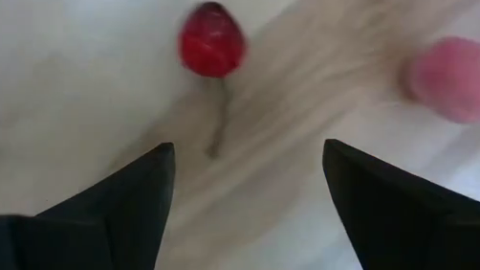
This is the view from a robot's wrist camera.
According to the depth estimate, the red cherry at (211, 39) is 9.4 centimetres from the camera.
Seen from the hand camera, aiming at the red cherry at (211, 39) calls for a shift up.
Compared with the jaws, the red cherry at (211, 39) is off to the left.
